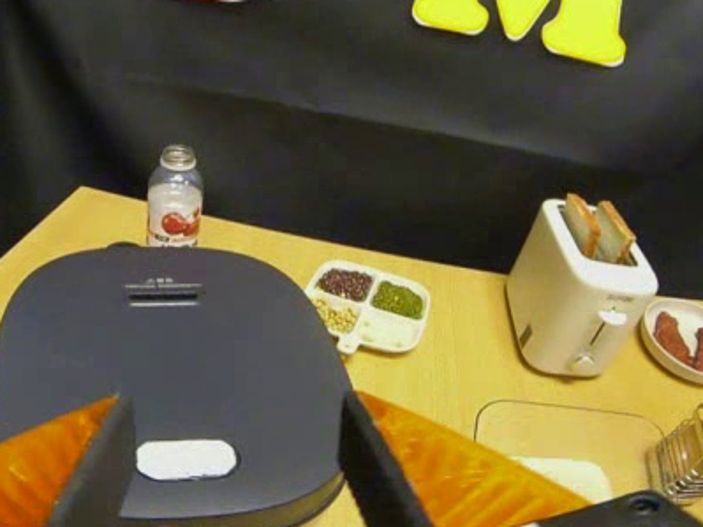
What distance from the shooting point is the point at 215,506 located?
0.23m

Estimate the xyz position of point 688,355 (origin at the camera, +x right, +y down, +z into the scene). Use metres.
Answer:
(0.474, 0.167, 0.682)

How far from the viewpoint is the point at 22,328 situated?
0.969ft

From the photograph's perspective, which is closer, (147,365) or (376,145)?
(147,365)

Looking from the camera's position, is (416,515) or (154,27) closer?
(416,515)

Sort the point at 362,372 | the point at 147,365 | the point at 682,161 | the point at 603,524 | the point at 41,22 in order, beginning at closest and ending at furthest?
the point at 603,524 < the point at 147,365 < the point at 362,372 < the point at 41,22 < the point at 682,161

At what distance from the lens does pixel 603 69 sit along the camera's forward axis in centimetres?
76.2

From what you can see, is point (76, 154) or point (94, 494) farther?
point (76, 154)

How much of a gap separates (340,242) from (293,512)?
2.219 feet

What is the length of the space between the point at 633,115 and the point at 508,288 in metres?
0.37

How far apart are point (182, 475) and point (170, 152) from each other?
44.1cm

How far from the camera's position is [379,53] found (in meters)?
0.75

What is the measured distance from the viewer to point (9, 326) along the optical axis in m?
0.29

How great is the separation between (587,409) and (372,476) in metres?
0.57

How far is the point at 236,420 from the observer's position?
0.28 m

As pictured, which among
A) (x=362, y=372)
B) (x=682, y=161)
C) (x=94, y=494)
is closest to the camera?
(x=94, y=494)

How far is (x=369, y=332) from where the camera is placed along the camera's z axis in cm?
64.7

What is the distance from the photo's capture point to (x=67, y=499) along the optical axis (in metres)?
0.09

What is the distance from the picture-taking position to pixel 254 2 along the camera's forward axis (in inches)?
27.66

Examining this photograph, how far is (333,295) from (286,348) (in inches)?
14.42

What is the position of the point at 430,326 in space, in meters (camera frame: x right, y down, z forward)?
(0.099, 0.091, 0.693)

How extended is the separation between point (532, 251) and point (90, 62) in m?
0.71

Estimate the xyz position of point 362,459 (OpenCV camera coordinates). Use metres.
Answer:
(0.004, 0.054, 0.129)
